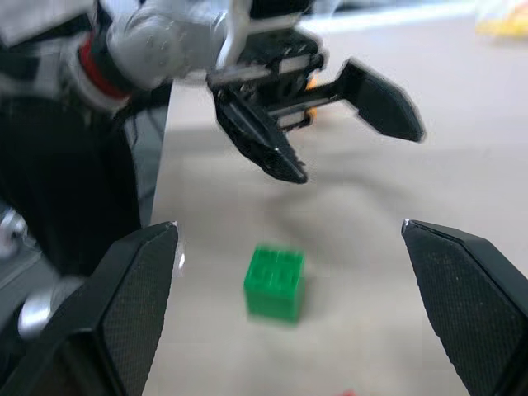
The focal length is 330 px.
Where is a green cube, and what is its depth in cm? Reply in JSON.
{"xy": [274, 284], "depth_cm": 18.5}
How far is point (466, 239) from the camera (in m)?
0.08
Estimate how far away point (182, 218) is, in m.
0.28
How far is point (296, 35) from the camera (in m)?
0.22
